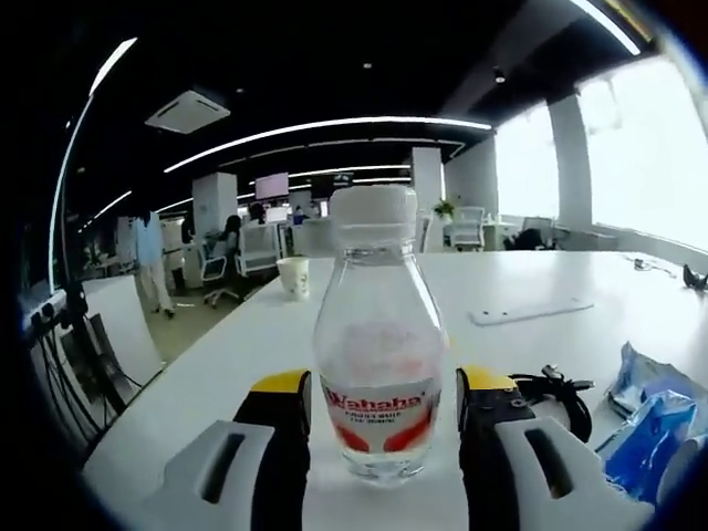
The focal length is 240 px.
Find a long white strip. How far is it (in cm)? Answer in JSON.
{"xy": [365, 118], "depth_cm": 346.4}
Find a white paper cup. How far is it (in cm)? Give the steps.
Location: (293, 270)
Opposite edges: (292, 258), (294, 299)
Apparent size = √((294 - 292)² + (299 - 258)²) = 41 px
Actual size ≈ 8.5 cm
Distance = focal length × actual size / apparent size = 240 × 8.5 / 41 = 49.8 cm
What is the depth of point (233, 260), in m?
2.320
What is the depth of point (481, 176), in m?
4.393
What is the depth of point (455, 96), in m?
2.828
